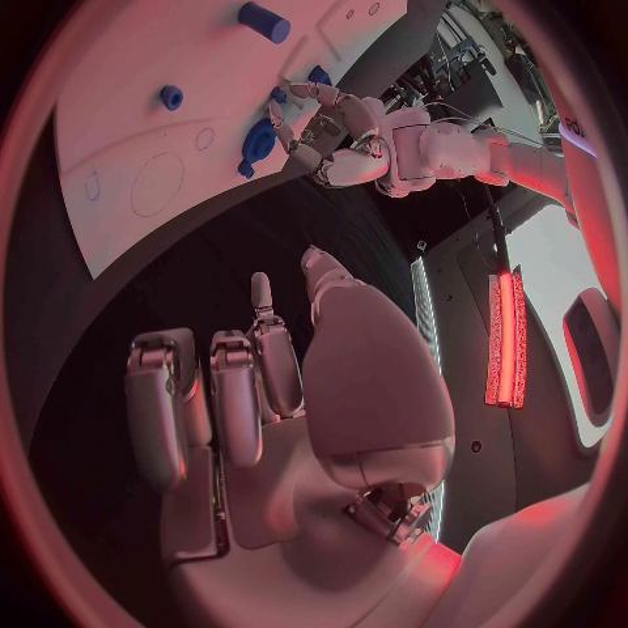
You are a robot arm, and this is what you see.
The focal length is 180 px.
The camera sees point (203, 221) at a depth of 11 inches.
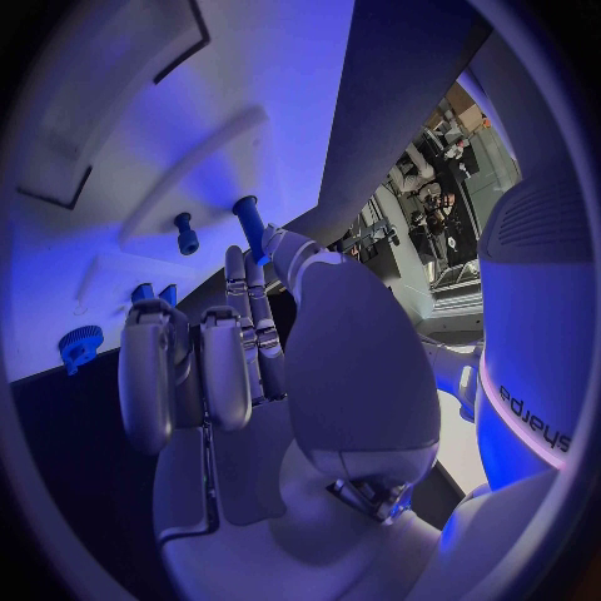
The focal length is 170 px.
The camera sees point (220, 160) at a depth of 3 inches.
